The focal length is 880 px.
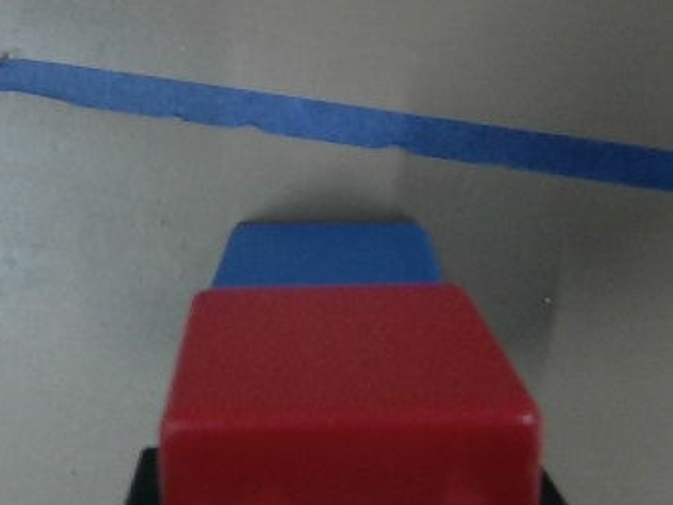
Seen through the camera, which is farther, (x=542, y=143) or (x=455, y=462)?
(x=542, y=143)

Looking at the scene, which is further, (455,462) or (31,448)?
(31,448)

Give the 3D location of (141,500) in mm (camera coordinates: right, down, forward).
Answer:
(-30, 38, 137)

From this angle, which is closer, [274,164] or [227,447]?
[227,447]

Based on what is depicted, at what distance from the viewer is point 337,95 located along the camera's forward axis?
20.9 centimetres

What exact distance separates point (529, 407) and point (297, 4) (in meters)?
0.112

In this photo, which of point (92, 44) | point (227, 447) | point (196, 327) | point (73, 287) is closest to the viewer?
point (227, 447)

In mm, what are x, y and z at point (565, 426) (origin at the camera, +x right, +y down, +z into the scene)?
(59, 45, 240)

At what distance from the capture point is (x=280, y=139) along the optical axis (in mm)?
213

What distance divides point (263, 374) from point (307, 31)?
0.318 feet

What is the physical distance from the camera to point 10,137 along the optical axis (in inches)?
8.39

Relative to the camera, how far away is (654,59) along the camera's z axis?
0.206m

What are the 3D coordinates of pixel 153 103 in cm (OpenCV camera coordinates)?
(-4.4, -3.6, 21.0)

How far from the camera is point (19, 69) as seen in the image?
0.207 m

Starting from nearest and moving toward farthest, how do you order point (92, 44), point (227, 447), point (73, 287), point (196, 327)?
point (227, 447)
point (196, 327)
point (92, 44)
point (73, 287)

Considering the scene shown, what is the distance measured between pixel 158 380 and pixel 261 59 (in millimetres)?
90

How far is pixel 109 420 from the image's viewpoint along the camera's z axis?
0.791 ft

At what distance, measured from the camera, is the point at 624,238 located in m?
0.222

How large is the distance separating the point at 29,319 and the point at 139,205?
4.5 centimetres

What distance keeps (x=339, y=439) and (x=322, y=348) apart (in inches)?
0.82

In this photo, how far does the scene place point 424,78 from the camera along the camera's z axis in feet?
0.682

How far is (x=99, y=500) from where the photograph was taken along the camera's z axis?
0.821 feet

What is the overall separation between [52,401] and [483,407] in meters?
0.148
